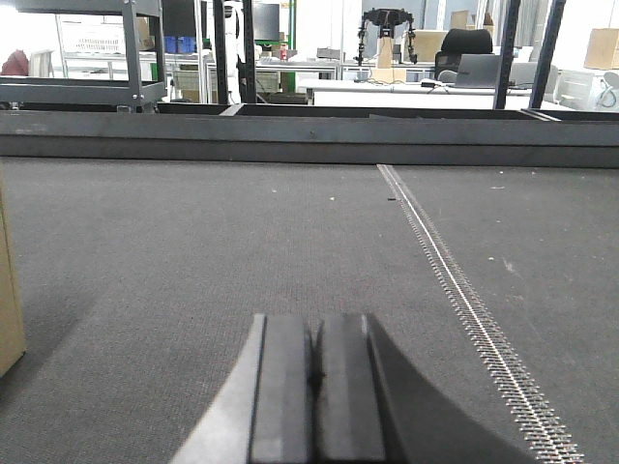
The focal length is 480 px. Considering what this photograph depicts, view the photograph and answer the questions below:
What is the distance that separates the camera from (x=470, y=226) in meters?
0.612

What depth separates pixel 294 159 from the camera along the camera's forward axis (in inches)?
35.38

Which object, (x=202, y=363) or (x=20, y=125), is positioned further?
(x=20, y=125)

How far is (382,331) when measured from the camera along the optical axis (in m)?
0.106

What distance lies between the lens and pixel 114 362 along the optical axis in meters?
0.348

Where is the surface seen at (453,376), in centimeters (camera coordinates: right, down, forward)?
(10.3, 11.4, 34.3)

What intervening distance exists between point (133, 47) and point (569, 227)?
140.3 centimetres

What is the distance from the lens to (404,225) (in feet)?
2.002

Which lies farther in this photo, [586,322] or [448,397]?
[586,322]

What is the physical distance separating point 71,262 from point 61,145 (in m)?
0.485

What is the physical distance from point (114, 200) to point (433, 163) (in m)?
0.558

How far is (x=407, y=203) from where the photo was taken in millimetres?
689

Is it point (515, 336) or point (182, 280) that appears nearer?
point (515, 336)

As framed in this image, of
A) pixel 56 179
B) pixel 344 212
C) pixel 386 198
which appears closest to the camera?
pixel 344 212

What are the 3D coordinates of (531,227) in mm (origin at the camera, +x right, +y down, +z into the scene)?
(284, 15, 613)

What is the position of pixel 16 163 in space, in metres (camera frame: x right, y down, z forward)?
(-0.520, -0.094, 0.861)

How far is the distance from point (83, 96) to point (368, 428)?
174.5 centimetres

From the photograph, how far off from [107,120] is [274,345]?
889mm

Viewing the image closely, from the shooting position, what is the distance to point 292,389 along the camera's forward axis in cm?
8.5

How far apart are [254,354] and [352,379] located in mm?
20

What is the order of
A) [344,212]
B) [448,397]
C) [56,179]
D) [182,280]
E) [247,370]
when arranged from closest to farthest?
[247,370]
[448,397]
[182,280]
[344,212]
[56,179]

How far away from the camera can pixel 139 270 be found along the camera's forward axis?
19.08 inches

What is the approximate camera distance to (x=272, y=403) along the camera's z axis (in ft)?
0.270
